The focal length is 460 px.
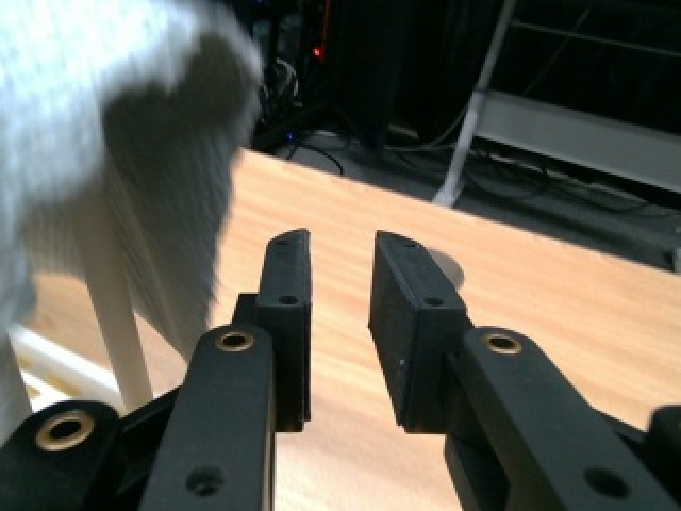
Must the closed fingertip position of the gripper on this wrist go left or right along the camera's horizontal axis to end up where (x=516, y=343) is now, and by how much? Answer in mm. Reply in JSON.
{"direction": "right", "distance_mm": 27}

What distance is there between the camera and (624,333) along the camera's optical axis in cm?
29.2

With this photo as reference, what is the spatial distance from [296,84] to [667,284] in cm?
160.4

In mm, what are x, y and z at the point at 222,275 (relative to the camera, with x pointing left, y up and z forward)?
(75, -13, 288)

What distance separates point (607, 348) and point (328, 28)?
180.4 cm

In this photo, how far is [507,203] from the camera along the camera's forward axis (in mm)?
1689

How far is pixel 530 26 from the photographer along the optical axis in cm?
135.9

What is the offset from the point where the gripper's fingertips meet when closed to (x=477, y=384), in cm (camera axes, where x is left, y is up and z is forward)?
(-2.0, -1.2, -4.5)

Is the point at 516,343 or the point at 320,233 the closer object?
the point at 516,343

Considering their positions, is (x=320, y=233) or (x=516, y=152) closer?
(x=320, y=233)

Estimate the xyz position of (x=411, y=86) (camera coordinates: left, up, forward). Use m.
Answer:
(-0.278, 0.670, 1.856)

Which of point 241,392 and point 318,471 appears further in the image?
point 318,471

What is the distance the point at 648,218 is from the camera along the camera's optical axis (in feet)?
5.574

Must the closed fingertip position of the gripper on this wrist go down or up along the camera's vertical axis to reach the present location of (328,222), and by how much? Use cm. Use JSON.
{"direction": "up", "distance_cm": 3.1}

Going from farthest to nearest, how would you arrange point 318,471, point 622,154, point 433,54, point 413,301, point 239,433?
point 433,54 > point 622,154 > point 318,471 > point 413,301 > point 239,433

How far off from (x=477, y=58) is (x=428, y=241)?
159.5 centimetres

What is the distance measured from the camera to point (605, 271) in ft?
1.110

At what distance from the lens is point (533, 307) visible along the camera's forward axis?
0.984 feet

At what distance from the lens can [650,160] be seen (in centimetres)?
135.4

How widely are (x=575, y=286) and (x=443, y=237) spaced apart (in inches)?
3.62

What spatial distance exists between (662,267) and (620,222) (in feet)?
0.776

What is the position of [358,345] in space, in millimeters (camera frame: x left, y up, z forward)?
(-9, -50, 257)

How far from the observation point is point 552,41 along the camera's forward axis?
1.544m

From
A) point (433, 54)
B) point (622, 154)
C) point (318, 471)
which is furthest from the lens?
point (433, 54)

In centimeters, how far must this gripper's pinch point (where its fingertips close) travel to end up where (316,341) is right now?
15.0

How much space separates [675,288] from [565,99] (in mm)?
1548

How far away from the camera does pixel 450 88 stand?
5.898 feet
